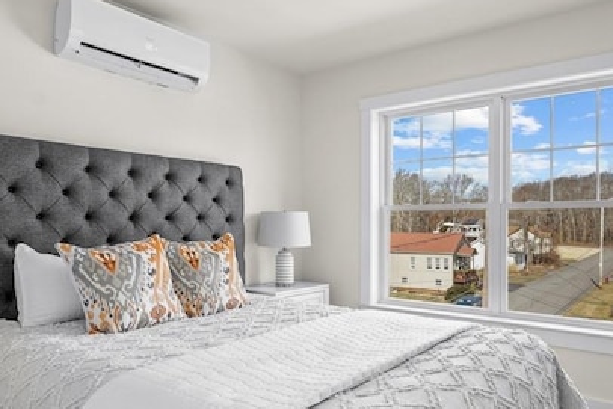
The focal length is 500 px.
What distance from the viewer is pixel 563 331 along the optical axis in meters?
2.85

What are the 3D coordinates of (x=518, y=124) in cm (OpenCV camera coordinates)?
(136, -51, 320)

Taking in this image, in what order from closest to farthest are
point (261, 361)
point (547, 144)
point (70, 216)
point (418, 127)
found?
point (261, 361) < point (70, 216) < point (547, 144) < point (418, 127)

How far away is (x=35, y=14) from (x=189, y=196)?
1.19 m

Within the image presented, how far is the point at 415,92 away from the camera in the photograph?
349cm

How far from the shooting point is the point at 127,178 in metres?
2.77

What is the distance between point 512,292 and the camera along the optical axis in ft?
10.4

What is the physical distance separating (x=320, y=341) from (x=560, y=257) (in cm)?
203

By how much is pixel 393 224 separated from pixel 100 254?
2.24 metres

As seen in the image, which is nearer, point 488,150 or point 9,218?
point 9,218

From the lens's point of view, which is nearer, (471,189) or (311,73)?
(471,189)

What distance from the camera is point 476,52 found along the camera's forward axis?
3.26 m

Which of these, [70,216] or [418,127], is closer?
[70,216]

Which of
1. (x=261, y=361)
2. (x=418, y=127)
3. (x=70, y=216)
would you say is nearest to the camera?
(x=261, y=361)

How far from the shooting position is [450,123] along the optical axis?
3495 mm

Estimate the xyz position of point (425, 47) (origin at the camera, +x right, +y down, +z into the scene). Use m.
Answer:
(0.82, -1.07, 3.49)

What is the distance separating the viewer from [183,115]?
3235mm

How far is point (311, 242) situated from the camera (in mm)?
4056

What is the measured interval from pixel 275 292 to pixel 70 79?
1.72 m

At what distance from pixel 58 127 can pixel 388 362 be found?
6.94ft

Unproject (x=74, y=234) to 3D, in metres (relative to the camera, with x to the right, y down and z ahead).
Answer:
(-1.14, 0.15, 2.51)

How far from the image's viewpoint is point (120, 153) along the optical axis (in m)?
2.76

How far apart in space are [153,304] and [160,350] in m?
0.51
